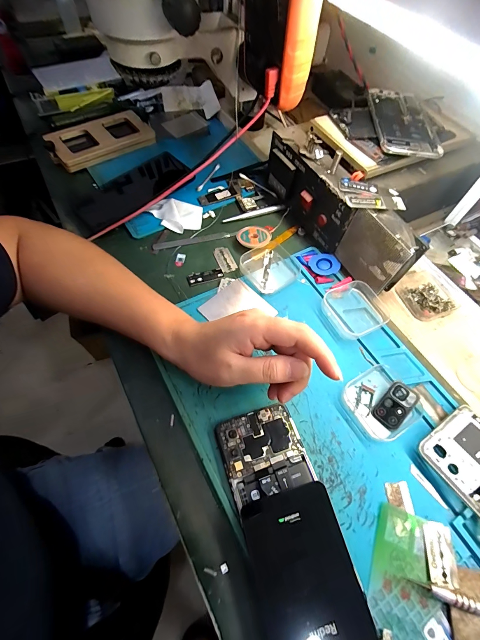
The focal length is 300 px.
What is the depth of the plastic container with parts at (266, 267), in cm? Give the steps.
Edge pixels: (250, 250), (284, 288)
Actual span ≈ 6.5 cm
Apparent span = √((284 - 250)² + (288 - 250)²) = 51 px
Distance from the camera = focal length × actual span / apparent span = 300 × 6.5 / 51 = 38.2 cm
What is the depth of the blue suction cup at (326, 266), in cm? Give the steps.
Edge pixels: (307, 264), (340, 264)
Actual span ≈ 4.2 cm
Apparent span = 340 - 307 = 33 px
Distance from the camera = focal length × actual span / apparent span = 300 × 4.2 / 33 = 38.2 cm
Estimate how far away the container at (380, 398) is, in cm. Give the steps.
Edge pixels: (357, 376), (405, 431)
Actual span ≈ 7.2 cm
Apparent span = √((405 - 357)² + (431 - 376)²) = 73 px
Distance from the camera = focal length × actual span / apparent span = 300 × 7.2 / 73 = 29.6 cm
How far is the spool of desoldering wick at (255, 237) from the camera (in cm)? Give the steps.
Edge pixels: (236, 237), (271, 237)
Actual span ≈ 4.8 cm
Apparent span = 271 - 236 = 35 px
Distance from the camera = focal length × actual span / apparent span = 300 × 4.8 / 35 = 41.1 cm
